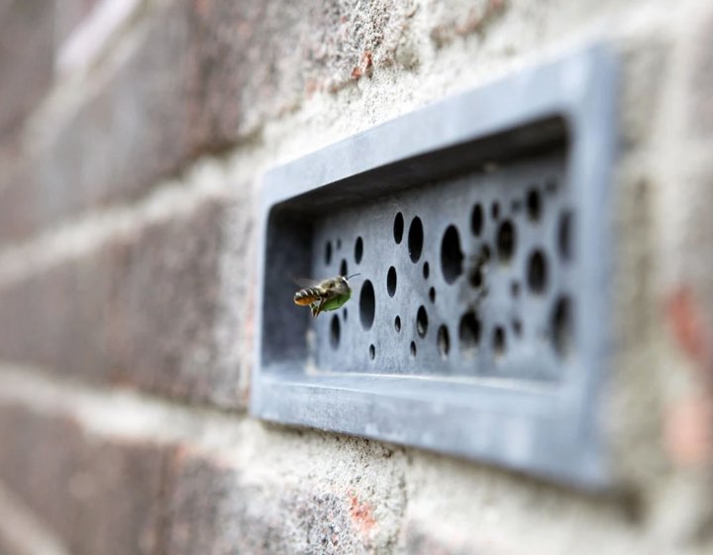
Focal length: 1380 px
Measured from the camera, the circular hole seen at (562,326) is 233 mm away.
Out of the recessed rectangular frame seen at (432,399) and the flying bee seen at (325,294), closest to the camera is the recessed rectangular frame.
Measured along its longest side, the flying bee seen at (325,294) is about 16 mm.
